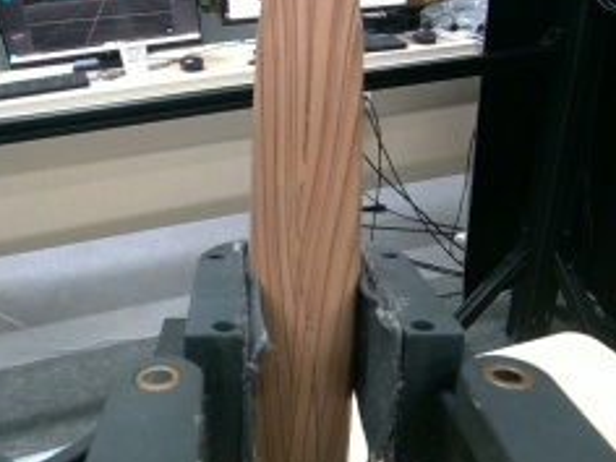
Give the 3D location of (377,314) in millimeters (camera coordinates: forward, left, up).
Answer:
(87, -10, -13)

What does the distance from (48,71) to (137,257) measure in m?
0.82

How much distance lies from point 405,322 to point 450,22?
202.6cm

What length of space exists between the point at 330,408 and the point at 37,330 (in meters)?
1.95

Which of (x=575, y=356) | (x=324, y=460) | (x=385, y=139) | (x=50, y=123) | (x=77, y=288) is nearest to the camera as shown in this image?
(x=324, y=460)

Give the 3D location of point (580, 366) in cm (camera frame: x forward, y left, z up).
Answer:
(58.0, -26.7, -13.4)

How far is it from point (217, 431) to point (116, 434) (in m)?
0.02

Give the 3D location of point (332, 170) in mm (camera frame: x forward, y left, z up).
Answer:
(88, -4, 9)

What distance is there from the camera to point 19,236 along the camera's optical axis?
1514 mm

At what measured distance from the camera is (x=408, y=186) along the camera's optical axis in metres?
2.03

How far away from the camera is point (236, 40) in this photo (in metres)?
1.93

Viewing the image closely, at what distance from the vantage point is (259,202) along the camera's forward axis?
0.09m

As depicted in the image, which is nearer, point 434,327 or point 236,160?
point 434,327

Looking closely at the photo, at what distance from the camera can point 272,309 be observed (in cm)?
9.2

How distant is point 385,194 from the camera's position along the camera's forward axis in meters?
2.26

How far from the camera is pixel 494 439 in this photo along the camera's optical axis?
63mm

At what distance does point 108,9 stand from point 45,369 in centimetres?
112.9

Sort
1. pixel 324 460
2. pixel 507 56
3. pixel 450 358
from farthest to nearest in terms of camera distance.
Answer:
pixel 507 56 → pixel 324 460 → pixel 450 358

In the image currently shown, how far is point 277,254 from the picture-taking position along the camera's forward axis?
0.297ft

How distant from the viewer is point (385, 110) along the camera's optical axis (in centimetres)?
169.3

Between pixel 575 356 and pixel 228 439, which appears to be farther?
pixel 575 356

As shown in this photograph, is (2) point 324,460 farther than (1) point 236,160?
No

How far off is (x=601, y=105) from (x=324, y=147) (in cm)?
144.8
